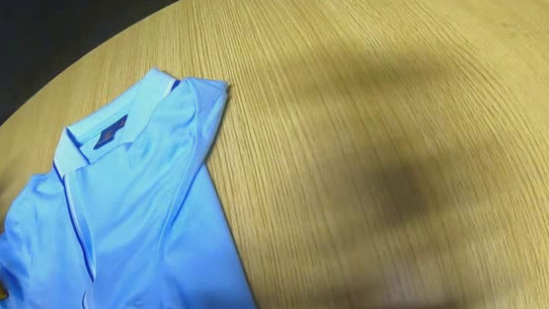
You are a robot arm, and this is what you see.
Q1. the depth at the shirt at (x=127, y=244)?
A1. 202 millimeters

Q2. Does the gap between the lens and the point at (x=480, y=261) exceed 58 millimeters? Reply YES or NO.
A2. YES

Q3. Distance, the shirt at (x=127, y=244) to the point at (x=389, y=191)?
A3. 182 millimeters

